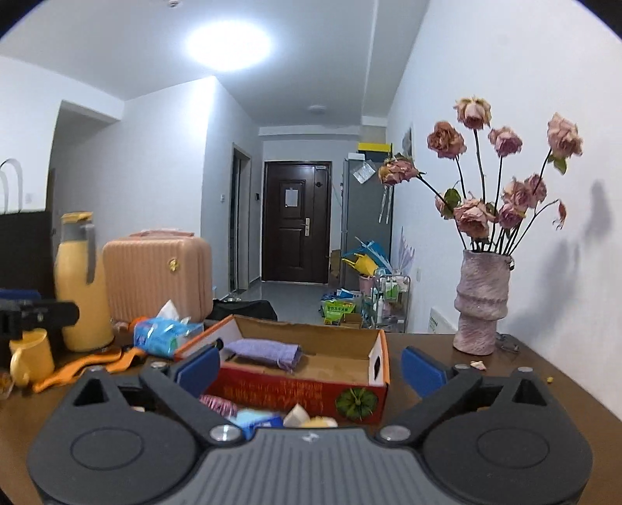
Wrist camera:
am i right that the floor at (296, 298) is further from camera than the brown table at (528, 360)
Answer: Yes
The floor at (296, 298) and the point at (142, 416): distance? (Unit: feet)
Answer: 13.2 ft
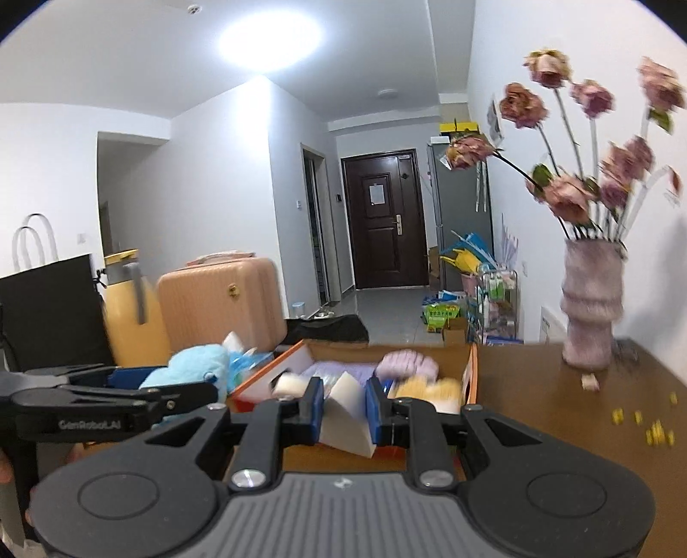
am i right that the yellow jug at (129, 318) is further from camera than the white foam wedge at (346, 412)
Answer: Yes
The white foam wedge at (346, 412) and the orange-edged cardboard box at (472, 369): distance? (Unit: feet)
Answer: 1.1 ft
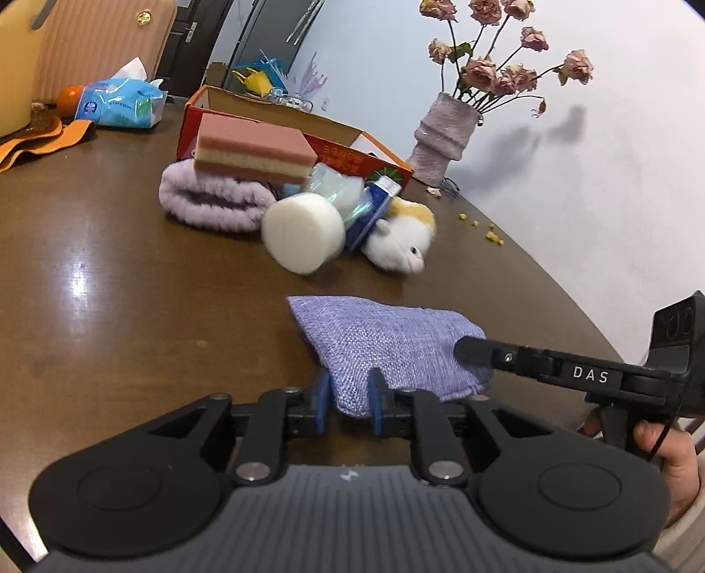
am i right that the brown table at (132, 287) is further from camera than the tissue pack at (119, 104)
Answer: No
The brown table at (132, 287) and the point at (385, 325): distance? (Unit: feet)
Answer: 0.5 ft
